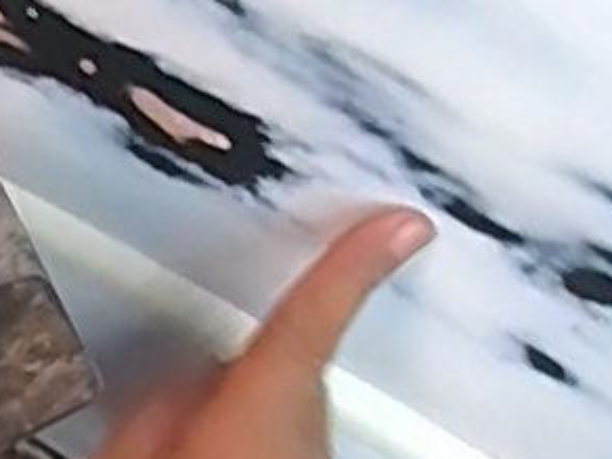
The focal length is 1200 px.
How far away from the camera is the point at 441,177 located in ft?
1.07

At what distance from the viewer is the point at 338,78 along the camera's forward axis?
12.13 inches

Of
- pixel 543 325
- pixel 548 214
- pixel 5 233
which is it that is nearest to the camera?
pixel 5 233

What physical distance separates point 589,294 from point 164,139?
0.12 meters

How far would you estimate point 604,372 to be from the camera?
0.37 m

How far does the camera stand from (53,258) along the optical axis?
1.274 feet

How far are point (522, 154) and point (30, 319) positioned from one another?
130 millimetres

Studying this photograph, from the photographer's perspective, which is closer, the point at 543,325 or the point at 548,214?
the point at 548,214

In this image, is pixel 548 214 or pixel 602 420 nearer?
pixel 548 214

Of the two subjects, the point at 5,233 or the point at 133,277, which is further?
the point at 133,277

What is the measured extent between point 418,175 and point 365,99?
29 mm

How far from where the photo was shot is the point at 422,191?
0.33 meters

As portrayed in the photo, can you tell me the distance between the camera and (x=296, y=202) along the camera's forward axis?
346mm

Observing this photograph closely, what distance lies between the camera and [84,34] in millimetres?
323

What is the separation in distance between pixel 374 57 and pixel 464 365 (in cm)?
12.1

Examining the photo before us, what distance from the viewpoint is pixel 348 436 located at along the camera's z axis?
418mm

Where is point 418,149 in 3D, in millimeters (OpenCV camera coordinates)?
(29, -21, 320)

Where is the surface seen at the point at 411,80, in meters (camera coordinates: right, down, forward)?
(0.026, -0.037, 0.303)

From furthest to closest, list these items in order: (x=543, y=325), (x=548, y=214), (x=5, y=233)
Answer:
(x=543, y=325) > (x=548, y=214) > (x=5, y=233)

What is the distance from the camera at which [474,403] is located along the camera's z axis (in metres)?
0.39

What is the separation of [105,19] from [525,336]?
15.4 centimetres

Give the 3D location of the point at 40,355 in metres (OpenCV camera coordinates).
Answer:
(-0.064, 0.031, 0.286)

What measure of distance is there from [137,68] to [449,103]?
0.09m
